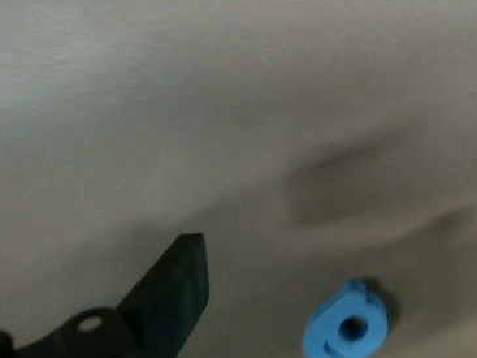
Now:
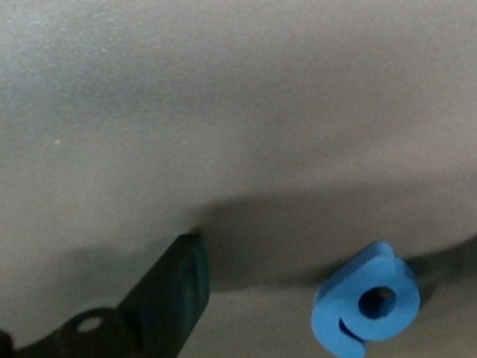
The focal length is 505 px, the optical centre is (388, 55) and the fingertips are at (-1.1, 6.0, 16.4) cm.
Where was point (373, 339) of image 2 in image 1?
[353, 357]
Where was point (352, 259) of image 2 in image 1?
[332, 294]
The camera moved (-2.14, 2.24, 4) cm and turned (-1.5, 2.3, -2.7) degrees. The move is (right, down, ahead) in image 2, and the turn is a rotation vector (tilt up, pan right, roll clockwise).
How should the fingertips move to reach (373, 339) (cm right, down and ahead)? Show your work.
Same point in image 1: (353, 357)
Lens distortion: small
Without the rotation = (353, 357) rotated by (1.5, -2.3, 2.7) degrees = (320, 338)
Disparity in x = 320 - 373 = -53 px
Pixels from centre = 320 - 388 = -68 px
Depth = (focal length * move right - pixels from centre * move ahead) / disparity = (505 * (-2.14) - (-68) * 4) / (-53) = (-1080.7 - (-272)) / (-53) = -808.7 / (-53) = 15.3 cm
Right of the camera = (x - centre x) * depth / focal length = (373 - 388) * 15.3 / 505 = -0.5 cm
Down from the camera = (y - centre y) * depth / focal length = (339 - 55) * 15.3 / 505 = 8.6 cm
From the fingertips = (right, down, depth) - fingertips = (-0.5, 8.6, 15.3) - (-1.1, 6.0, 16.4) = (0.6, 2.6, -1.1) cm
If I closed now, would that point be between the fingertips? no
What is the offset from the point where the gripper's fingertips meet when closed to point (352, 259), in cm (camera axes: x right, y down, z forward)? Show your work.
Same point in image 1: (332, 294)
Lens distortion: small
Without the rotation = (332, 294) rotated by (1.5, -2.3, 2.7) degrees = (301, 276)
Disparity in x = 301 - 352 = -51 px
Pixels from centre = 301 - 388 = -87 px
Depth = (focal length * move right - pixels from centre * move ahead) / disparity = (505 * (-2.14) - (-87) * 4) / (-51) = (-1080.7 - (-348)) / (-51) = -732.7 / (-51) = 14.4 cm
Right of the camera = (x - centre x) * depth / focal length = (352 - 388) * 14.4 / 505 = -1.0 cm
Down from the camera = (y - centre y) * depth / focal length = (259 - 55) * 14.4 / 505 = 5.8 cm
From the fingertips = (right, down, depth) - fingertips = (-1.0, 5.8, 14.4) - (-1.1, 6.0, 16.4) = (0.1, -0.2, -2.0) cm
If I closed now, would that point be between the fingertips? yes
